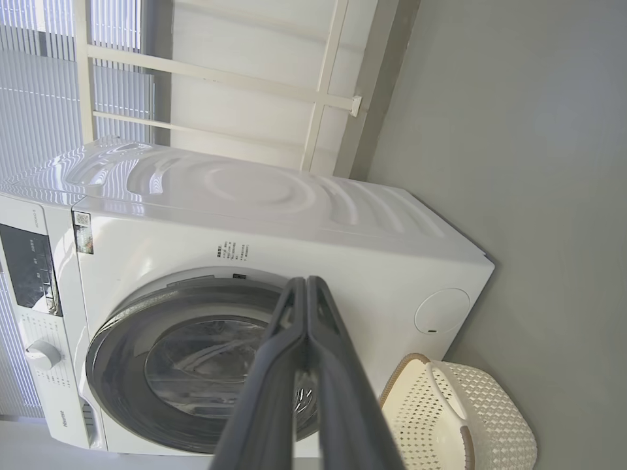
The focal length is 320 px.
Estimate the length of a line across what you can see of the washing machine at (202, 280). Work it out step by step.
Real size: about 79.8 cm
Endpoints: (21, 340), (426, 208)
Apparent size = sqrt((426 - 21)^2 + (340 - 208)^2) = 426 px
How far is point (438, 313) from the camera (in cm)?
57.6
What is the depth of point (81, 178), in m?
0.49
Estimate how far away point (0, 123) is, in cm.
106.7
